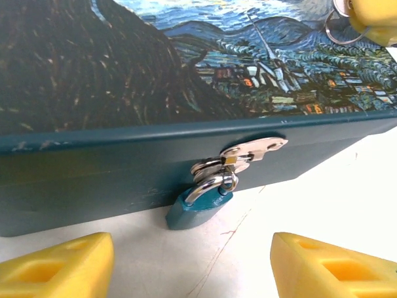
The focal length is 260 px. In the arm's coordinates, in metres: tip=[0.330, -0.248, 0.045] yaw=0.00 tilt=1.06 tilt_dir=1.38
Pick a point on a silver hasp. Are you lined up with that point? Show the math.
Silver hasp: pixel (253, 151)
Spot straight below the gripper: (172, 259)
Gap right in the image ≈ 0.006 m
Gap up in the image ≈ 0.020 m
Image right, in the arm's axes = (cos(yaw), sin(yaw)) = (cos(0.00), sin(0.00)) = (1.000, 0.000)
Image up, in the arm's axes = (-sin(yaw), cos(yaw)) = (0.000, 1.000)
Move = gap right · image right + gap up · image up = 0.006 · (1.000, 0.000) + 0.020 · (0.000, 1.000) = (0.006, 0.020) m
Target = tip + move = (0.330, -0.248) + (0.006, 0.020) = (0.336, -0.228) m
Distance to move = √(0.006² + 0.020²) = 0.021 m
Lined up (within 0.02 m)? 0.021 ≥ 0.02, so no
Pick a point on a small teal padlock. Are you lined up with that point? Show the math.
Small teal padlock: pixel (197, 207)
Spot straight below the gripper: (172, 259)
Gap right in the image ≈ 0.001 m
Gap up in the image ≈ 0.014 m
Image right, in the arm's axes = (cos(yaw), sin(yaw)) = (cos(0.00), sin(0.00)) = (1.000, 0.000)
Image up, in the arm's axes = (-sin(yaw), cos(yaw)) = (0.000, 1.000)
Move = gap right · image right + gap up · image up = 0.001 · (1.000, 0.000) + 0.014 · (0.000, 1.000) = (0.001, 0.014) m
Target = tip + move = (0.330, -0.248) + (0.001, 0.014) = (0.331, -0.234) m
Distance to move = √(0.001² + 0.014²) = 0.014 m
Lined up (within 0.02 m)? 0.014 < 0.02, so yes
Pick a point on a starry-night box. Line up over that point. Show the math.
Starry-night box: pixel (181, 57)
Spot straight below the gripper: (172, 259)
Gap right in the image ≈ -0.020 m (measured in the arm's xy plane; from this camera angle, the point appears right of the landing spot)
Gap up in the image ≈ 0.036 m
Image right, in the arm's axes = (cos(yaw), sin(yaw)) = (cos(0.00), sin(0.00)) = (1.000, 0.000)
Image up, in the arm's axes = (-sin(yaw), cos(yaw)) = (0.000, 1.000)
Move = gap right · image right + gap up · image up = -0.020 · (1.000, 0.000) + 0.036 · (0.000, 1.000) = (-0.020, 0.036) m
Target = tip + move = (0.330, -0.248) + (-0.020, 0.036) = (0.310, -0.212) m
Distance to move = √((-0.020)² + 0.036²) = 0.041 m
Lined up to begin with (within 0.02 m)? 0.041 ≥ 0.02, so no
